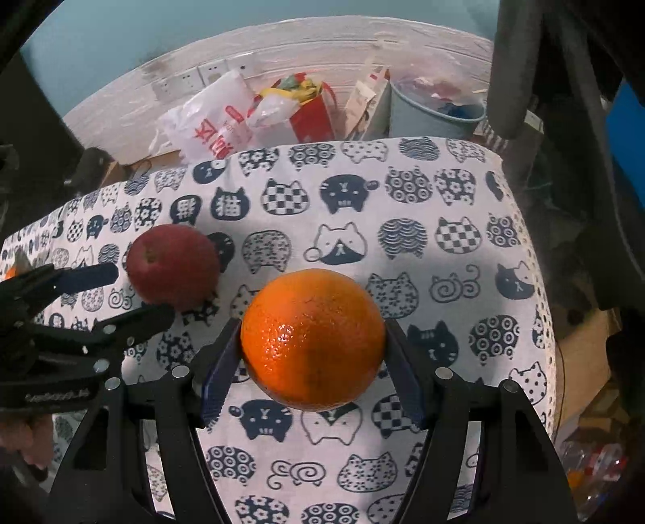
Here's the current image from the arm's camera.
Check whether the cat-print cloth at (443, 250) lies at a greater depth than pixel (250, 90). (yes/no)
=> no
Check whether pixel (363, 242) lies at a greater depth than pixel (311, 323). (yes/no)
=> yes
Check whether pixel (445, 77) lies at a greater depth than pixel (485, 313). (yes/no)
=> yes
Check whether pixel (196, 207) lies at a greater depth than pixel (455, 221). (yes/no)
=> yes
